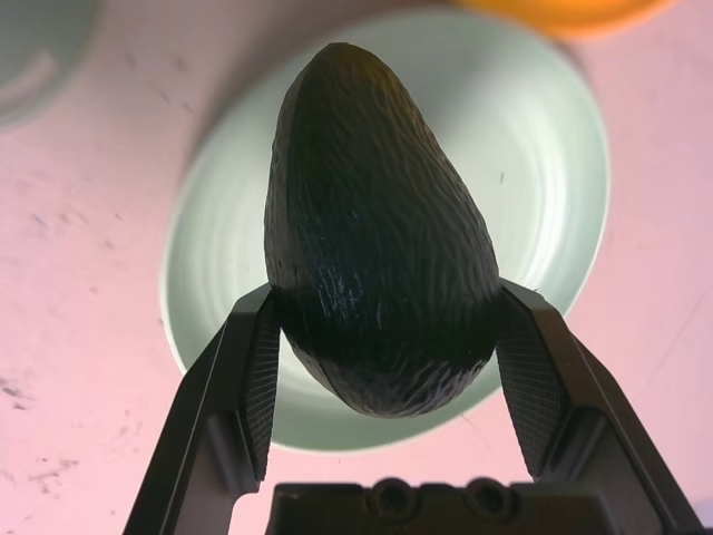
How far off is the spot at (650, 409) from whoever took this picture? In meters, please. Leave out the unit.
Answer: 0.352
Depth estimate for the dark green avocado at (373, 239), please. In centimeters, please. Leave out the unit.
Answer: 9.2
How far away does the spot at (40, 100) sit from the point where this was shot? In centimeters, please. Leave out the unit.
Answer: 13.4
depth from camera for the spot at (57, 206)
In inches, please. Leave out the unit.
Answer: 6.0
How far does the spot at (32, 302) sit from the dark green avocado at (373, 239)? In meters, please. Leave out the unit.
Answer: 0.147
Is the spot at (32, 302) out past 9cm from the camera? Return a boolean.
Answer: True
